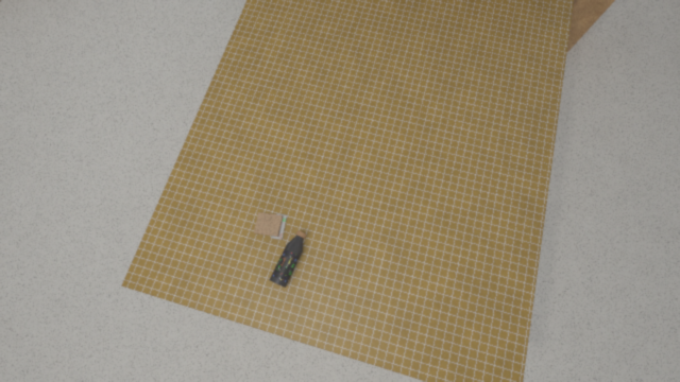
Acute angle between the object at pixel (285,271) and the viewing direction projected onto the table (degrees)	27°
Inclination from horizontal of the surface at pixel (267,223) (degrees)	11°
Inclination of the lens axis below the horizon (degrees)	74°
